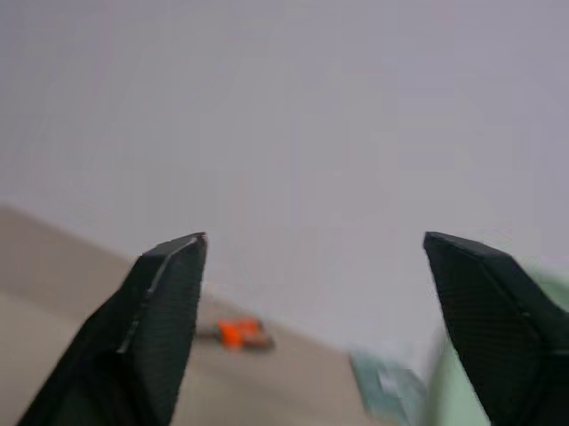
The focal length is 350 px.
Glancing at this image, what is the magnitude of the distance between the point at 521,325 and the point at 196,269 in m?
0.074

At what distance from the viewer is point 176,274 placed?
0.258 feet

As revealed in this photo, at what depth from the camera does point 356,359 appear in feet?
2.006

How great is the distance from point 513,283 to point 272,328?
562mm

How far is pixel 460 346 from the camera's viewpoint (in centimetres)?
8.3

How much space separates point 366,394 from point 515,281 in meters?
0.550

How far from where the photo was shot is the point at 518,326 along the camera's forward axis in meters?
0.062

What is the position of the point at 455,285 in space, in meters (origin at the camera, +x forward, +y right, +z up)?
(0.086, 0.042, -0.017)

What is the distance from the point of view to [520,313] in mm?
62

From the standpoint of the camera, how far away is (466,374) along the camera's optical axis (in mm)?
80

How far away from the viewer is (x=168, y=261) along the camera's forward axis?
75mm

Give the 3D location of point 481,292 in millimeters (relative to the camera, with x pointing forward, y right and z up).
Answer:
(73, 41, -16)

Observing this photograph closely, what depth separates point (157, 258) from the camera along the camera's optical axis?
7.5cm

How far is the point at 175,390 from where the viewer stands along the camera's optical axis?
75 millimetres

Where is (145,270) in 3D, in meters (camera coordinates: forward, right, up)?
(0.072, -0.028, -0.011)

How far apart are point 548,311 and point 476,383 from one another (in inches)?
1.00
